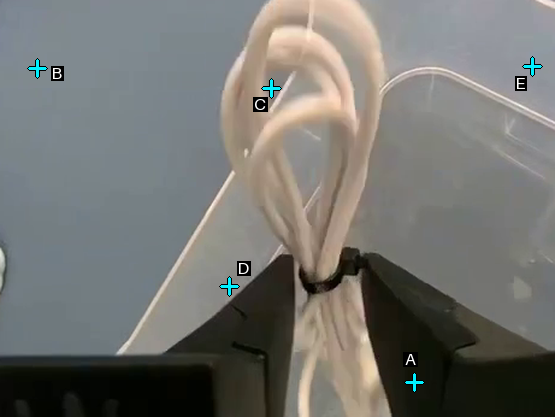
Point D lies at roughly 6.8 inches from the camera.
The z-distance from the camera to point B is 8.9 inches.
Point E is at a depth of 5.1 inches.
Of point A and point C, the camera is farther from point C.
